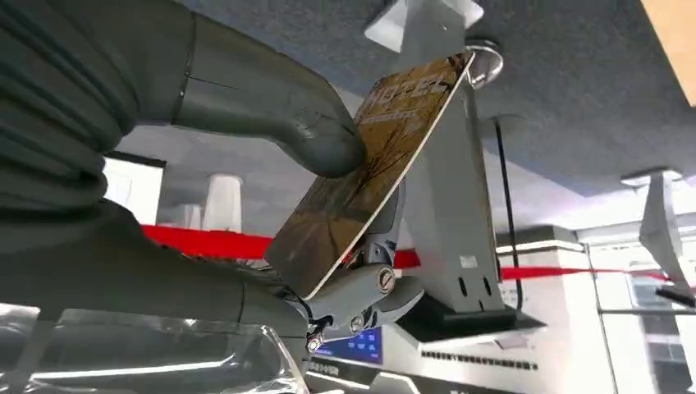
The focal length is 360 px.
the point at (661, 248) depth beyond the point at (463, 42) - 5.0 ft.
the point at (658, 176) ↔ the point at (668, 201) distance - 0.7 ft.
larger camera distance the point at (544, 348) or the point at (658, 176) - The point at (544, 348).
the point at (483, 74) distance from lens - 5.0 ft.
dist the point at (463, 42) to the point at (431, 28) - 0.5 ft.
